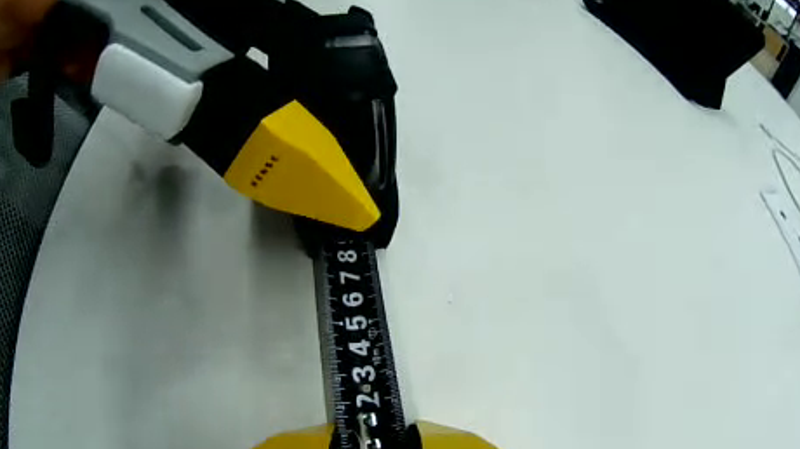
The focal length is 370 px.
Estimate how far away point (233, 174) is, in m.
0.108
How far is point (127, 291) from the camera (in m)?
0.156
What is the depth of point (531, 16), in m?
0.316
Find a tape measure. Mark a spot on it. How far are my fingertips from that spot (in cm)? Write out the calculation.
Where the fingertips would meet: at (374, 421), depth ≈ 12.5 cm
Tape measure: at (359, 368), depth ≈ 11.9 cm
Ahead = object depth − fingertip depth = 11.9 − 12.5 = -0.6 cm
Right of the fingertips ≈ -0.6 cm
Down from the fingertips ≈ -2.3 cm
Total distance = √(ahead² + right² + down²) = √((-0.6)² + (-0.6)² + (-2.3)²) = 2.5 cm
